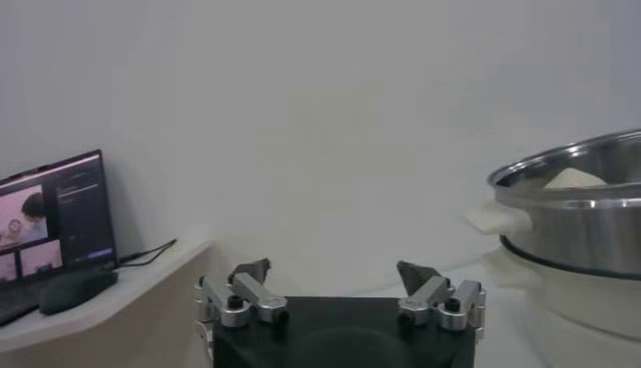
(1) How far into the scene is the side desk at pixel column 111, row 301, counting from the camera?
Solution: 44 cm from the camera.
(2) Tell me how much more distant the laptop at pixel column 53, row 225 is than the point at column 526, row 62.
Solution: About 10 cm.
(3) Camera distance of the point at column 286, row 267?
Solution: Looks like 72 cm.
